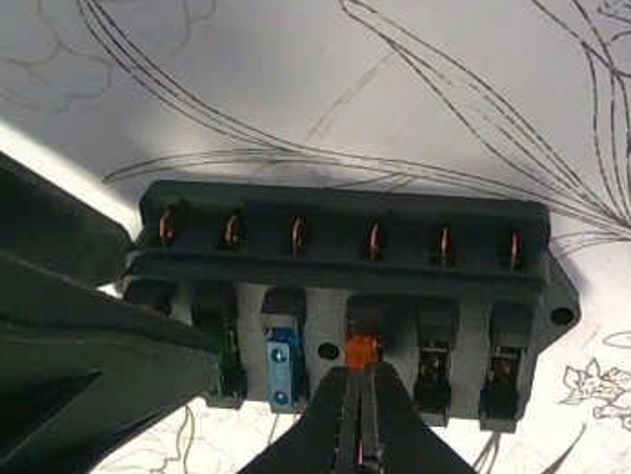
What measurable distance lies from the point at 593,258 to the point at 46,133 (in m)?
0.13

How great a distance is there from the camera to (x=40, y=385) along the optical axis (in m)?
0.11

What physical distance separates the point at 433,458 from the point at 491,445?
120mm

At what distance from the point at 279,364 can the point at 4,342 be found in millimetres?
66

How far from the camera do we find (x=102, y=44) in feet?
0.52

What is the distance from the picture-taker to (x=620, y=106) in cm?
14.6

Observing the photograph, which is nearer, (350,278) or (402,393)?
(402,393)

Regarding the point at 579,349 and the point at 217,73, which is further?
the point at 579,349

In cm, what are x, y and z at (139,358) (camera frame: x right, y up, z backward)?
(-3.0, -2.1, -12.5)

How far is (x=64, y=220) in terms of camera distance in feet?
0.49

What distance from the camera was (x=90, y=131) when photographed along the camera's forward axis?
171mm

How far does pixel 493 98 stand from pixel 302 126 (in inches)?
1.64

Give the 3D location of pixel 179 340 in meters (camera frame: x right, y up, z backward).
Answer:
(-0.025, -0.019, -0.132)

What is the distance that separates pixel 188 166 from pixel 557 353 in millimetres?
104

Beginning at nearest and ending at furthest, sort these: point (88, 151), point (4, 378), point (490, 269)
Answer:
1. point (4, 378)
2. point (490, 269)
3. point (88, 151)

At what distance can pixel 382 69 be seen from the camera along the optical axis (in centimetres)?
15.1

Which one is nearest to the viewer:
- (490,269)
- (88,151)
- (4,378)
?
(4,378)

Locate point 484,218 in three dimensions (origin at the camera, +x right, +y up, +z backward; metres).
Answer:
(0.037, 0.004, -0.156)

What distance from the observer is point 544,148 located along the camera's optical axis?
153 mm

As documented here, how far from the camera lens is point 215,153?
16.8 cm

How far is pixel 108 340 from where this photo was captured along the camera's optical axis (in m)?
0.12

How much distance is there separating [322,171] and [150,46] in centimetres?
4.5

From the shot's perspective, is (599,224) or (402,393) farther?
(599,224)
